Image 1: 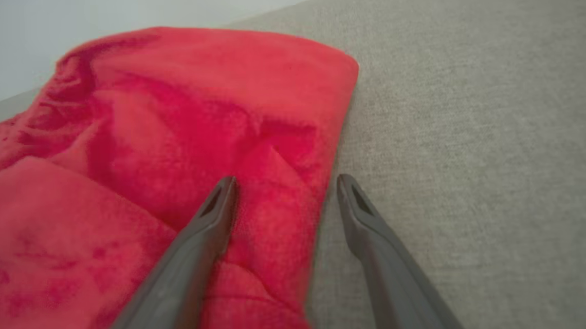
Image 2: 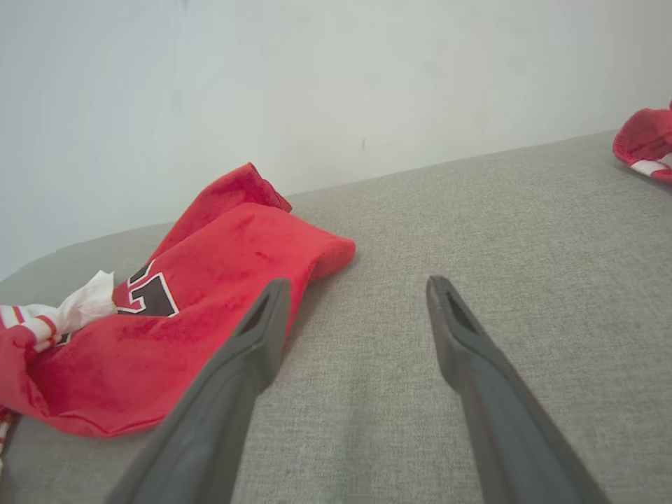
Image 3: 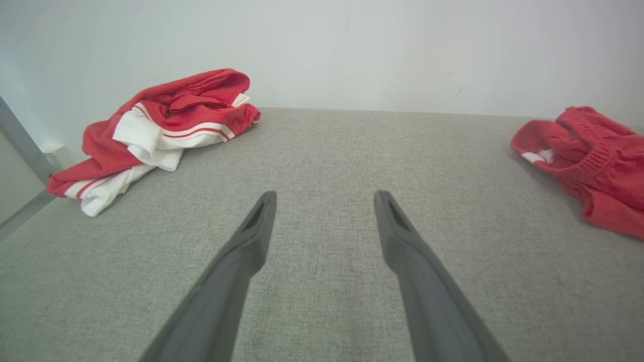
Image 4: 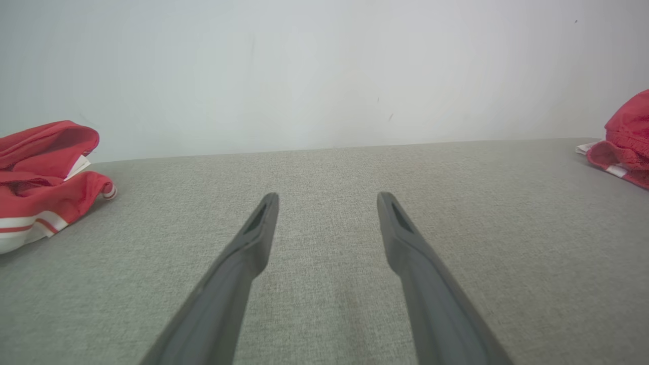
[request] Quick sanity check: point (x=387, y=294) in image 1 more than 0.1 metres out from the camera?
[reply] Nope
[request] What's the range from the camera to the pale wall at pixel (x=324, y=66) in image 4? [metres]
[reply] 0.45
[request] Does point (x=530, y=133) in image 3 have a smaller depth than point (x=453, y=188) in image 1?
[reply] Nope
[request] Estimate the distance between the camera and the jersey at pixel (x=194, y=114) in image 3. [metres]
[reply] 0.30
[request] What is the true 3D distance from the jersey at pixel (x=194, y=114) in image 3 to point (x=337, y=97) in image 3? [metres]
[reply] 0.37
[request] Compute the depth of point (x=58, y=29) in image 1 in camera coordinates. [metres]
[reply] 0.43
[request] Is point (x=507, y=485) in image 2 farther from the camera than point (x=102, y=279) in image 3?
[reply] Nope
